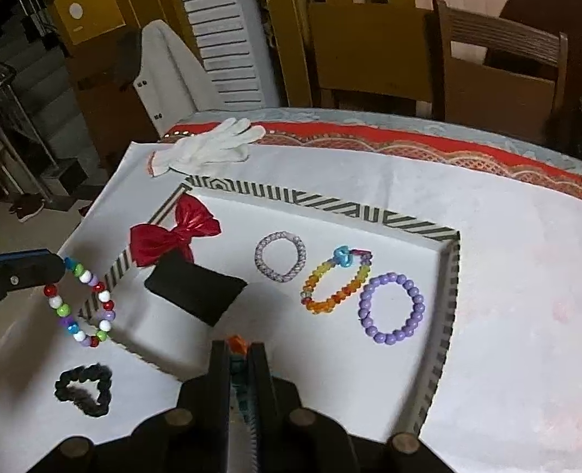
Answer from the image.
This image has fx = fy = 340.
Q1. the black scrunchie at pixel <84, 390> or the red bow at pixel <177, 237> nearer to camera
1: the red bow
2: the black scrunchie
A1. 2

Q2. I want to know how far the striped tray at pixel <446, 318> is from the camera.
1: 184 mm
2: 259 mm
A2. 2

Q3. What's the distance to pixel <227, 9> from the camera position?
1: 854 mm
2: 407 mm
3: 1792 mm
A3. 1

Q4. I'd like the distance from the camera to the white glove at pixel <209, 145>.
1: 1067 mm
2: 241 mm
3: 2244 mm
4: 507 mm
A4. 4

